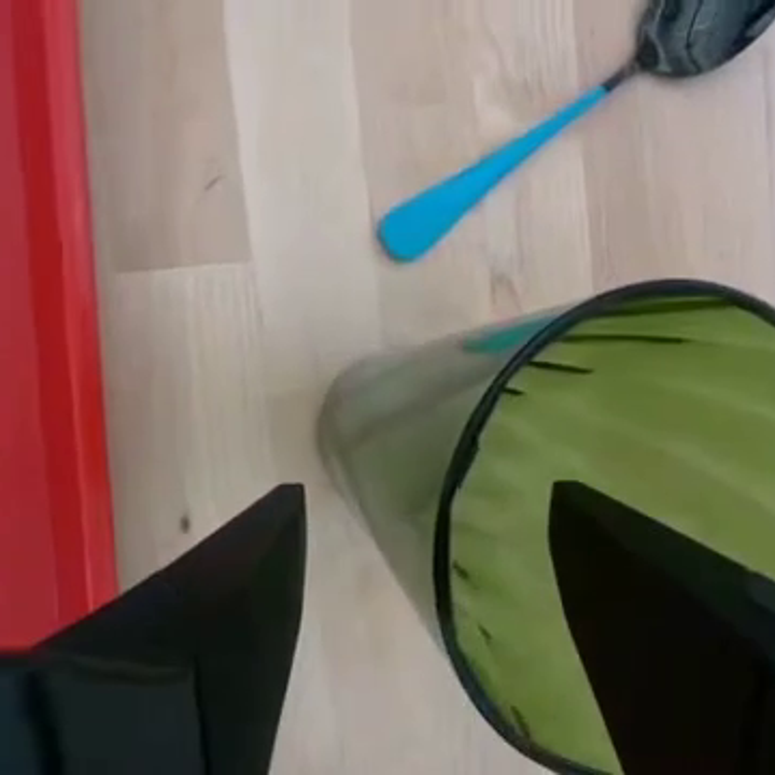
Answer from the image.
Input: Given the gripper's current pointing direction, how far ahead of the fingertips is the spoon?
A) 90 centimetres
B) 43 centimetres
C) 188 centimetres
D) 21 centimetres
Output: D)
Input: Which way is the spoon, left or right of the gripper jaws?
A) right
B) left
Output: A)
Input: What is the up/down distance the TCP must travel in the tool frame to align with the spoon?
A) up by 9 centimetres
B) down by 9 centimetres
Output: A)
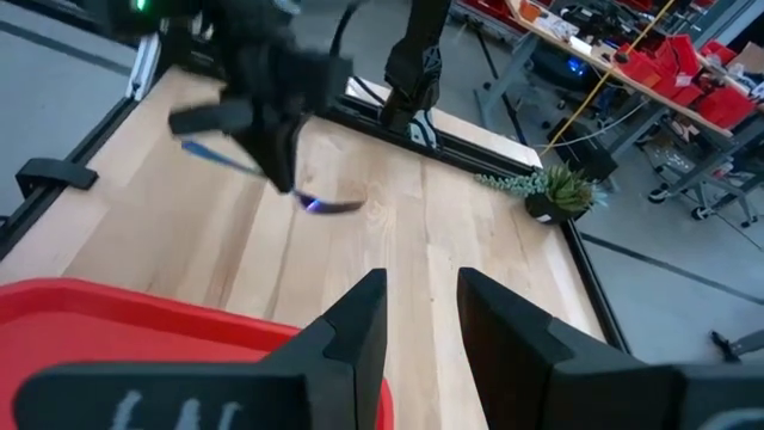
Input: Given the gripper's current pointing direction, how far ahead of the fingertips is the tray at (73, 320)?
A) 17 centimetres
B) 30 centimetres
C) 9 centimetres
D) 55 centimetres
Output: A)
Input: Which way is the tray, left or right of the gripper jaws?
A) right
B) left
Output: B)
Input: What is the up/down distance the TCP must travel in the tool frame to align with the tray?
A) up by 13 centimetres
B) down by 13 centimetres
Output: B)
